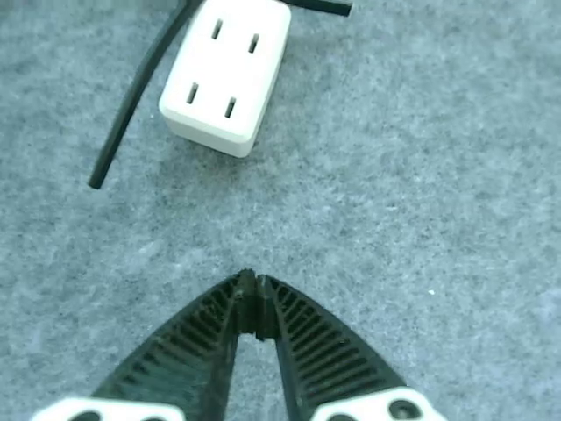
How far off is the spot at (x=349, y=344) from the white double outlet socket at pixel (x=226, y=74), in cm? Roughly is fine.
roughly 9 centimeters
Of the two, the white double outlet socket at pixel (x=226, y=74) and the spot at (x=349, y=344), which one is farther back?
The white double outlet socket at pixel (x=226, y=74), I'd say.
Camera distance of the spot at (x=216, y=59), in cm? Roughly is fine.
Roughly 12 centimeters from the viewpoint.
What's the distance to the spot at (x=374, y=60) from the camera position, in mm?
Looks like 146 millimeters.
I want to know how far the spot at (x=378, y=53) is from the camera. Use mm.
It's 146 millimeters away.
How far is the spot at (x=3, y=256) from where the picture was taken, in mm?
142 millimeters.
